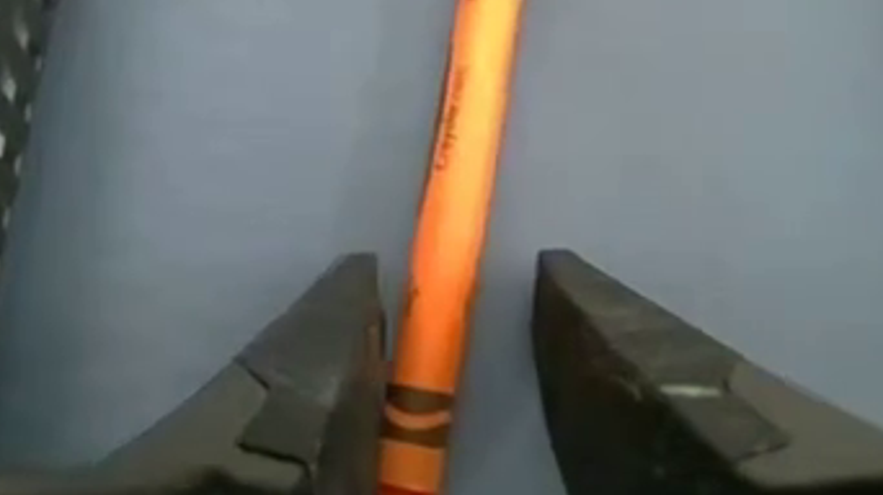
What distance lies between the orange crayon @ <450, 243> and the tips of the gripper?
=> 10 mm.
